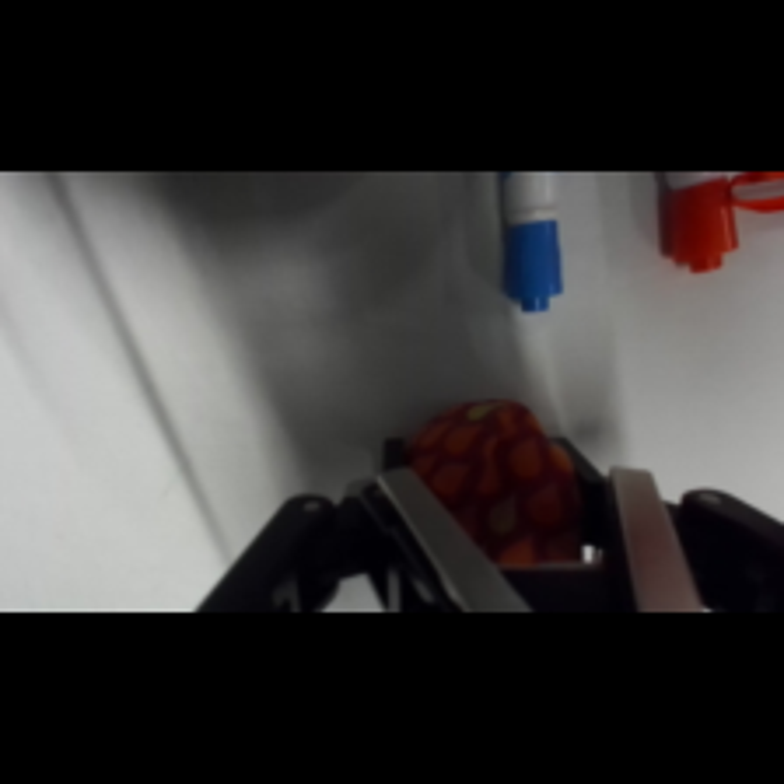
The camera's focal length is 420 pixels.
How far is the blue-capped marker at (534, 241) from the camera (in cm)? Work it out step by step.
True span ~ 1.6 cm
Endpoints: (510, 242), (559, 240)
Apparent span = sqrt((559 - 510)**2 + (242 - 240)**2) = 49 px
Distance = focal length * true span / apparent span = 420 * 1.6 / 49 = 13.7 cm
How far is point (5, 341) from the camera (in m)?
0.157
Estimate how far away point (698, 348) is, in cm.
16.3
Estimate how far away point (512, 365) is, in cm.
16.4
